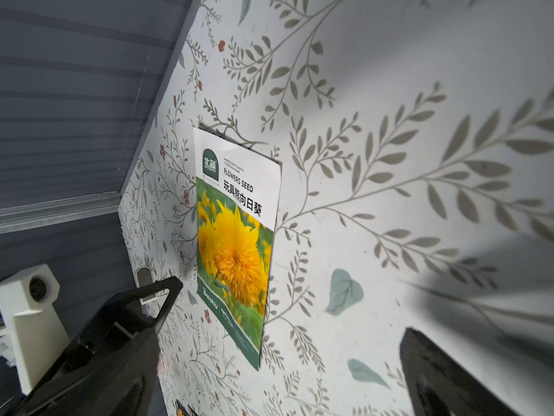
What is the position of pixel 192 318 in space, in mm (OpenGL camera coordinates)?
(-113, -138, -346)

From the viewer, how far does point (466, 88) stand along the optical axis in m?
0.074

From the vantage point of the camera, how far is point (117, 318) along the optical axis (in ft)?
0.894

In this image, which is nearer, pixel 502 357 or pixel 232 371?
pixel 502 357

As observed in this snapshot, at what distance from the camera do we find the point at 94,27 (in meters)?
0.228

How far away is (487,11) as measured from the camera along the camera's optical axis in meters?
0.067

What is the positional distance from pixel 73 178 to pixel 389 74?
0.648 metres

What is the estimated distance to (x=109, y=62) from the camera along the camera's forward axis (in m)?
0.269

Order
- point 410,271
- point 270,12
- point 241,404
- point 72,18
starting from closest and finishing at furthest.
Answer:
point 410,271 < point 270,12 < point 72,18 < point 241,404

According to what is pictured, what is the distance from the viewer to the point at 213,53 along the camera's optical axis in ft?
0.584

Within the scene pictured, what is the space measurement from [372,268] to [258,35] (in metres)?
0.129

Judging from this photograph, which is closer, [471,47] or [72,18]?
[471,47]

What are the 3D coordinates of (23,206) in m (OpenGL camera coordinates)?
(-0.588, 0.003, -0.598)

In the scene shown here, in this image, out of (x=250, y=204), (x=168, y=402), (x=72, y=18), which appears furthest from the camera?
(x=168, y=402)

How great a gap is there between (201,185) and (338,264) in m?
0.152

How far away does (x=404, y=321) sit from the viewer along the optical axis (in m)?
0.105

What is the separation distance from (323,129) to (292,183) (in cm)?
3.5

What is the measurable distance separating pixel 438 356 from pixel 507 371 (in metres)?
0.030

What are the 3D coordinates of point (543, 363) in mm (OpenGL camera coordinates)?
(79, -43, -73)

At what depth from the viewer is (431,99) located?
0.081 m

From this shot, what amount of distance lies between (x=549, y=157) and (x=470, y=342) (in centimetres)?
6.1

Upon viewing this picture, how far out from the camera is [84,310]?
0.654 m
